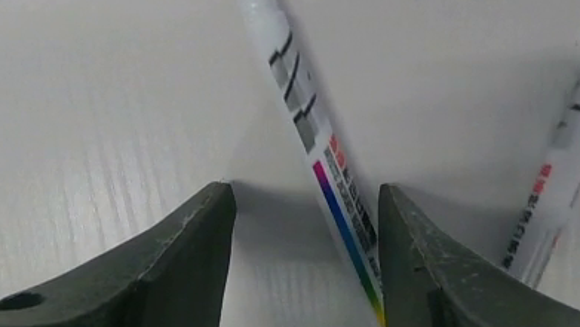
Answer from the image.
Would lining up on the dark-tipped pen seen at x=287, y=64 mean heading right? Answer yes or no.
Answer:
No.
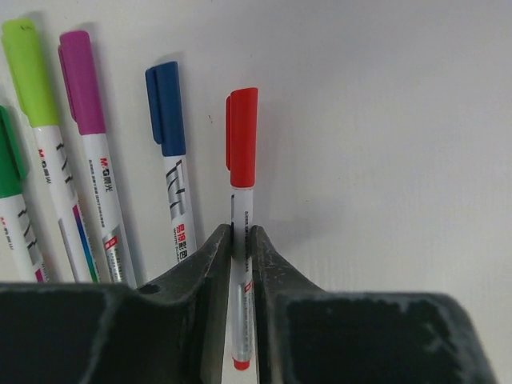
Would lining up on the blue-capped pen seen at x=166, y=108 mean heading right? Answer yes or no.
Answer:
No.
